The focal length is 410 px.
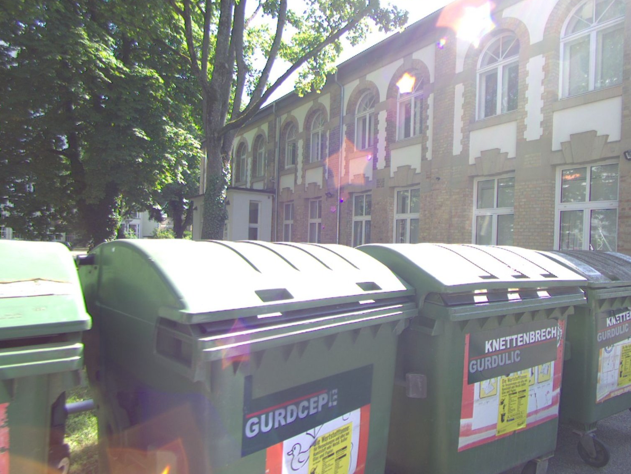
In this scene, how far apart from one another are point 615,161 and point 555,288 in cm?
765

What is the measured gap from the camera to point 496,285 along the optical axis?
213 centimetres

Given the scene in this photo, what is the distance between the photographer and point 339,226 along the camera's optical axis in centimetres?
1528

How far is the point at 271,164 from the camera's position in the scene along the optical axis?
1956 cm

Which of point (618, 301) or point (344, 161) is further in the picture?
point (344, 161)

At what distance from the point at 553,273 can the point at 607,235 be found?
26.9 feet

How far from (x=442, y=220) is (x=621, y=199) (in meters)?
4.14

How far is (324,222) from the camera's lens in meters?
15.9

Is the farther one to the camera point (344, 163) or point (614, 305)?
point (344, 163)

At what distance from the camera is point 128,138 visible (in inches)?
521

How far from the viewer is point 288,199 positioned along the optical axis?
18.8m

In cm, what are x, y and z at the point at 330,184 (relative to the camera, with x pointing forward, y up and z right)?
(1564, 191, 56)

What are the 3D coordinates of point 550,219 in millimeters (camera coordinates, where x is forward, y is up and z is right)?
(9370, 376, 5293)

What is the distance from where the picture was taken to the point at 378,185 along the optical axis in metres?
13.7

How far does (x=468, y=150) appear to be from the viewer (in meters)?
11.0

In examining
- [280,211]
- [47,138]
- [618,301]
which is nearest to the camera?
[618,301]

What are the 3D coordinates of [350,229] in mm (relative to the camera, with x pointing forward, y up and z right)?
(15227, 259, 1271)

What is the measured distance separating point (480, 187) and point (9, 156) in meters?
14.7

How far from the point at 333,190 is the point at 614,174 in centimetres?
893

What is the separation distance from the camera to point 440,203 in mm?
11478

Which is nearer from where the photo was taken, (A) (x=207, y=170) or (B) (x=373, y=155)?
(A) (x=207, y=170)

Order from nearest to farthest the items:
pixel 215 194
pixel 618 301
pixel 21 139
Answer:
pixel 618 301 → pixel 215 194 → pixel 21 139

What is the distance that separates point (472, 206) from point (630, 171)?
363 cm
